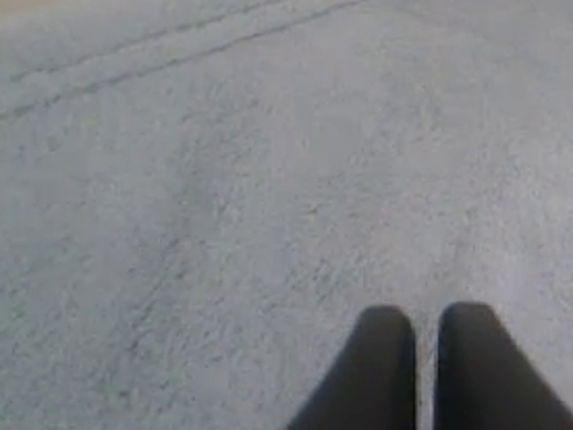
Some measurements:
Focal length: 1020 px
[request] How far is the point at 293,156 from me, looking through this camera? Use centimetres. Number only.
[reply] 25.8
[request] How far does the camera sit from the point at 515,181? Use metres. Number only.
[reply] 0.288
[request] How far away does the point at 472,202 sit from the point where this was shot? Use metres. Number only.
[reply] 0.278
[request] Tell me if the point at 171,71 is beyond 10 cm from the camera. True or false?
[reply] true
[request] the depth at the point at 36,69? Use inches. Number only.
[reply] 9.3
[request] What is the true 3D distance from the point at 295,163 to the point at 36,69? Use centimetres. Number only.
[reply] 6.4
